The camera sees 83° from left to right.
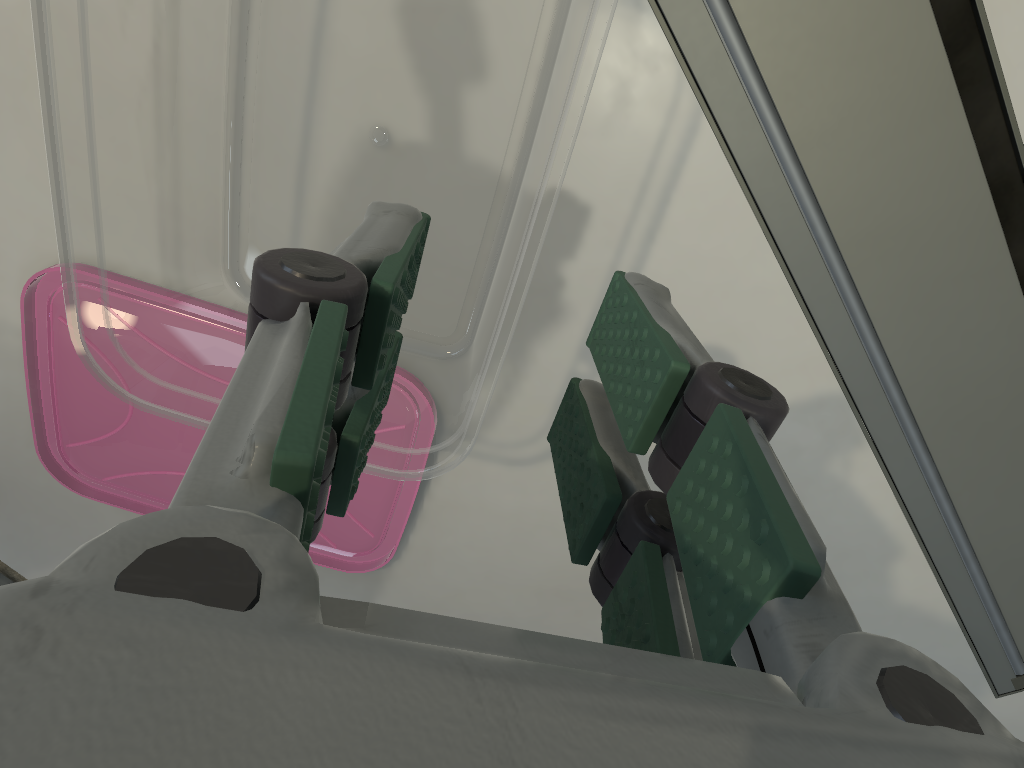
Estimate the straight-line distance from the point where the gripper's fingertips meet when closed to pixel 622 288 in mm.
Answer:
34

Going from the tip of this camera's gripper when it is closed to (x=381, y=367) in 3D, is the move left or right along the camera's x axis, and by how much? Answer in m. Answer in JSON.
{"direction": "left", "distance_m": 0.018}

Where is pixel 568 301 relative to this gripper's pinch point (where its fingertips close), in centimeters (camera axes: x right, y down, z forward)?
(3.0, -3.6, 14.2)

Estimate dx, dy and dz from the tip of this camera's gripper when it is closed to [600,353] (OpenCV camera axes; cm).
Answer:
(2.4, -0.4, 0.2)

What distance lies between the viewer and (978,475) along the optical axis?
301 millimetres

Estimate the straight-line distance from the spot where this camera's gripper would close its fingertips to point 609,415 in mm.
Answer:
30

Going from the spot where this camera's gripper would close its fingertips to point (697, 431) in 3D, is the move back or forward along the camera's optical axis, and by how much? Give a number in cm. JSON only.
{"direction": "back", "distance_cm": 3.5}

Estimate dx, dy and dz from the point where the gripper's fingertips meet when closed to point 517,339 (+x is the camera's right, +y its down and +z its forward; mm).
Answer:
(6, -19, 154)

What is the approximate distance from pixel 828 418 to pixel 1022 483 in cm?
11.2

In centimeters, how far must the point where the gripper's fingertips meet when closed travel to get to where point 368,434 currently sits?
3.2

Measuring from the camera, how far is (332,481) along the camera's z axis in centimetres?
10.8

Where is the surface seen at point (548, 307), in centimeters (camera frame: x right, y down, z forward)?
(1.7, -3.6, 27.3)

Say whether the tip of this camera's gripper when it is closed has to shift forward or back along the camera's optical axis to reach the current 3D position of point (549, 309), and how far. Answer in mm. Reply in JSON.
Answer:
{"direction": "forward", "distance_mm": 145}

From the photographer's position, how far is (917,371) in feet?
0.903

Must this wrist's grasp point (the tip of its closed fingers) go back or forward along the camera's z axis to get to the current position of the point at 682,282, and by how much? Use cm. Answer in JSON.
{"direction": "forward", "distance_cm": 13.4}

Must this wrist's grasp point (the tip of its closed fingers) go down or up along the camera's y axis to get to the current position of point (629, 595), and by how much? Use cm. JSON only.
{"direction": "down", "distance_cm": 3.9}

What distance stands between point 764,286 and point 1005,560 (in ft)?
0.748

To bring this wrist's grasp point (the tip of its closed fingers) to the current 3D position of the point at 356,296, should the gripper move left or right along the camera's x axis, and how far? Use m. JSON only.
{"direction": "left", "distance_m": 0.018}

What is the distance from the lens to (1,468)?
0.348m

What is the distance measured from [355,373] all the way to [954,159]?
10.15 inches
